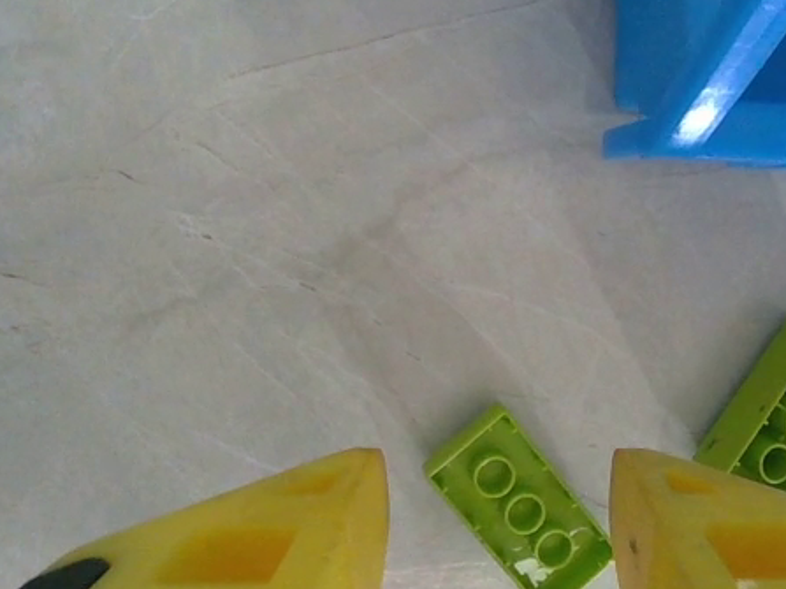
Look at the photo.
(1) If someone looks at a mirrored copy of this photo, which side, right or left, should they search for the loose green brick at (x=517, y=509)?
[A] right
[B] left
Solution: [B]
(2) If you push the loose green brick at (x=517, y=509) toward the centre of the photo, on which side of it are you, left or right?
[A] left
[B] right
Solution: [B]
